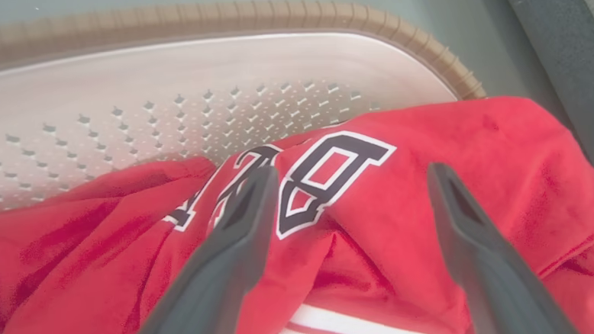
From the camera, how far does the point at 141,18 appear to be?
14.5 cm

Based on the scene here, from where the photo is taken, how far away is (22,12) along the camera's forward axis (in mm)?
293

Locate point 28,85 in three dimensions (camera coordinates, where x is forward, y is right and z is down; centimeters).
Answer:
(15.4, -10.1, -3.1)

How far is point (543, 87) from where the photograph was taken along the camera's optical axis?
12.46 inches

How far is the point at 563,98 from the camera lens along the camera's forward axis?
0.29m

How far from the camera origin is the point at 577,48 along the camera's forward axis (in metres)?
0.26

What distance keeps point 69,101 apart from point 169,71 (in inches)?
1.65

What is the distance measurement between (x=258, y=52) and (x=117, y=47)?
55 mm

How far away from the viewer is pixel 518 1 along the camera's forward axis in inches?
11.70

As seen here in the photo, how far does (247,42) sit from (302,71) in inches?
1.24

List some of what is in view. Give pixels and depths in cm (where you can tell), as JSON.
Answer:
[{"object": "basket", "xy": [99, 85], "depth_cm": 16.6}, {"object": "clothing", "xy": [498, 162]}]

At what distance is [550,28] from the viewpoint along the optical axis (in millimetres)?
278

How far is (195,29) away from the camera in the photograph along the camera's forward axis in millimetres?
156

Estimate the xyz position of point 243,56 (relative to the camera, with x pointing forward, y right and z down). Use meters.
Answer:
(0.172, -0.024, -0.050)

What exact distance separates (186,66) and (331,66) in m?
0.07
